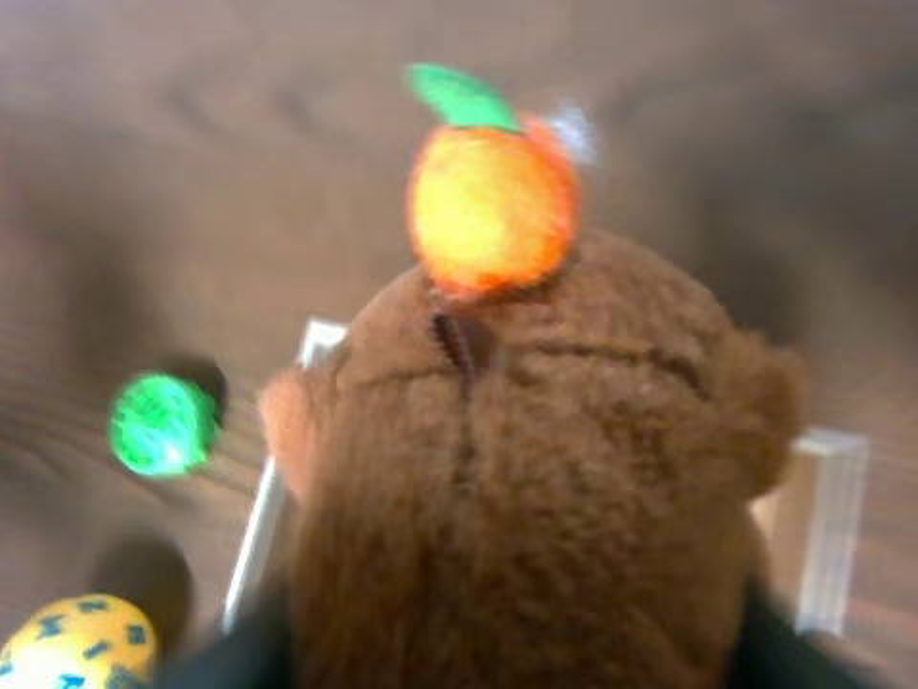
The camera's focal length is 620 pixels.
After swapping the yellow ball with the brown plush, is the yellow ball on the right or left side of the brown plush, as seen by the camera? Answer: Right.
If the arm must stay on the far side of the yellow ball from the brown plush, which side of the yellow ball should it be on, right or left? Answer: Left.
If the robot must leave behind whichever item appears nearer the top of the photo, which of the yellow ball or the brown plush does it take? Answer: The yellow ball.
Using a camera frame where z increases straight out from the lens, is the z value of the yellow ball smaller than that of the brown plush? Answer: No.
